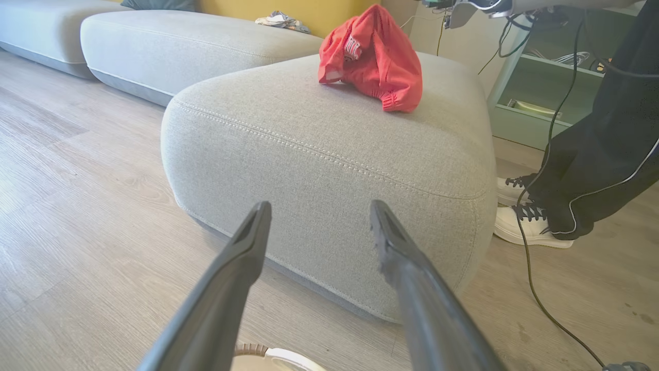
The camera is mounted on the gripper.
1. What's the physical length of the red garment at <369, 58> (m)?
approximately 0.159 m
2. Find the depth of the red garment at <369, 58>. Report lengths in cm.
approximately 37.6 cm
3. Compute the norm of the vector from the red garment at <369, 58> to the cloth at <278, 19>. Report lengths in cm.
approximately 92.7 cm
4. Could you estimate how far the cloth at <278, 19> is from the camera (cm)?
approximately 109.5 cm
